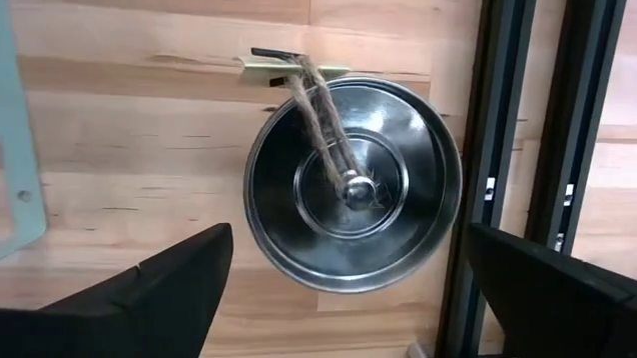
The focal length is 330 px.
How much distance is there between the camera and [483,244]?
0.10 meters

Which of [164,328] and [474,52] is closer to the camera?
[164,328]

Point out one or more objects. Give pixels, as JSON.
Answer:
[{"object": "silver cup", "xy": [355, 184]}]

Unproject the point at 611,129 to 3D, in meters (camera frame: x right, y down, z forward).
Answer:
(0.201, -0.034, 0.225)

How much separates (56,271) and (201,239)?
6.62 inches

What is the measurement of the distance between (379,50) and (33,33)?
7.46 inches

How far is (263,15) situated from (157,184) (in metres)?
0.12

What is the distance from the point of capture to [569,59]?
0.680 ft

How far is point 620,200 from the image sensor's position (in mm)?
236

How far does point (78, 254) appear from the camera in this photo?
197 millimetres

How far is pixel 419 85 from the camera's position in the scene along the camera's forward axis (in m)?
0.21

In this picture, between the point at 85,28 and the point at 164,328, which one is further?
the point at 85,28

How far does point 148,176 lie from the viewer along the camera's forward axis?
0.19 m

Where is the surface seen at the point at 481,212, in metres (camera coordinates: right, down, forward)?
(0.103, 0.021, 0.209)

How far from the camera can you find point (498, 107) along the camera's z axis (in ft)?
0.65

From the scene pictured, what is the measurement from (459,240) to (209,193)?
166 mm

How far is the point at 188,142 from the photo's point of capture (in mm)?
193

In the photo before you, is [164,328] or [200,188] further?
[200,188]
